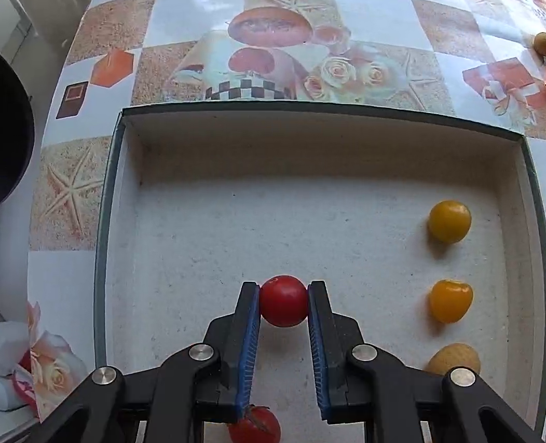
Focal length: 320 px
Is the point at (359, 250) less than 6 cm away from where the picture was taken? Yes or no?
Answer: no
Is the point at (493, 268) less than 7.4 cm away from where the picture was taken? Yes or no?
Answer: no
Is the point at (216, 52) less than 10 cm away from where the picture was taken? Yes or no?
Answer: no
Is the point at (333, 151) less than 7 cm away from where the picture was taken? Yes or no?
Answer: no
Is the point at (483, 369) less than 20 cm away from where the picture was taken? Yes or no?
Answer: yes
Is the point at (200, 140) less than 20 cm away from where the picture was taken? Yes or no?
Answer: yes
